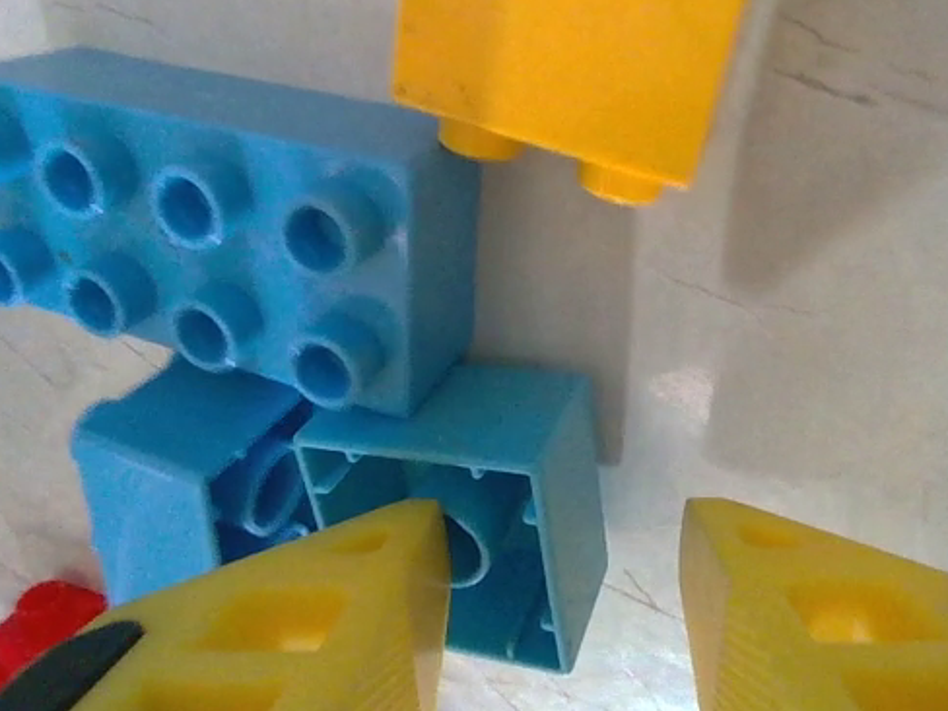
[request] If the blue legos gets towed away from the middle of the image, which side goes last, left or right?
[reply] right
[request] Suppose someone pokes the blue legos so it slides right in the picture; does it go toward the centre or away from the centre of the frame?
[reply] toward the centre
